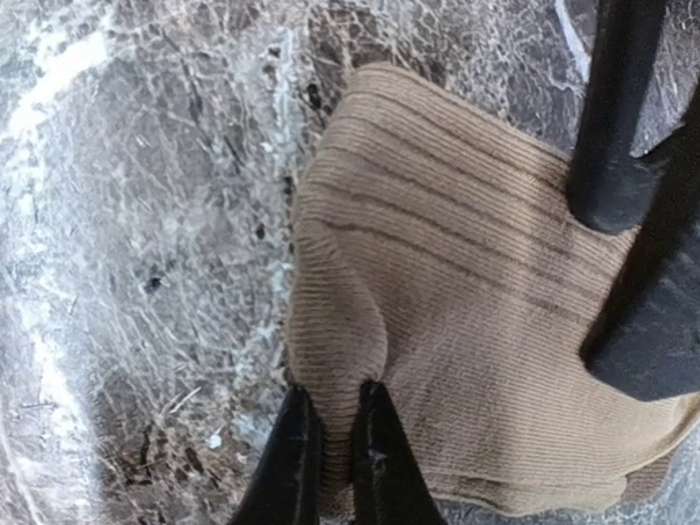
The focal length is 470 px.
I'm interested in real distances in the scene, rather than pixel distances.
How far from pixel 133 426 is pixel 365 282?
0.055 m

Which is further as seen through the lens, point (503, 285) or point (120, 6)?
point (503, 285)

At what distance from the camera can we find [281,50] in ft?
0.281

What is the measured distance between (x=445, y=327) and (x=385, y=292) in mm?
16

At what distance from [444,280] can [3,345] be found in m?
0.091

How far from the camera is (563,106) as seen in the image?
0.360 feet

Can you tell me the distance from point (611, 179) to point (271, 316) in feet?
0.231

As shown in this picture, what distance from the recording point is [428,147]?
0.092m

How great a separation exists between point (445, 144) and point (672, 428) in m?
0.124

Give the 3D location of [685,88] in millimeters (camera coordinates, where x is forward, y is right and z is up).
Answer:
(130, 122, 61)

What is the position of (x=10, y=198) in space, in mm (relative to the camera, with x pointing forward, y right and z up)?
(71, -64, 12)

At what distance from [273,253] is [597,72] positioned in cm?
6.9

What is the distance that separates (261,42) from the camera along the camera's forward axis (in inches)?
3.32

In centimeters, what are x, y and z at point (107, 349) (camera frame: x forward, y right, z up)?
(8.0, -4.6, -1.7)

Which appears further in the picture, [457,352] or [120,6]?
[457,352]

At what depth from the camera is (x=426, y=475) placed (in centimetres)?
10.0

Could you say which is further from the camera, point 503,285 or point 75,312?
point 503,285

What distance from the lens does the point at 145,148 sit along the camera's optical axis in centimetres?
7.9

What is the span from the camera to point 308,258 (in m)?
0.088

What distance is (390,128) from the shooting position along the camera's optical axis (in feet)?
0.296

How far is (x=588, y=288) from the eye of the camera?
0.353 ft
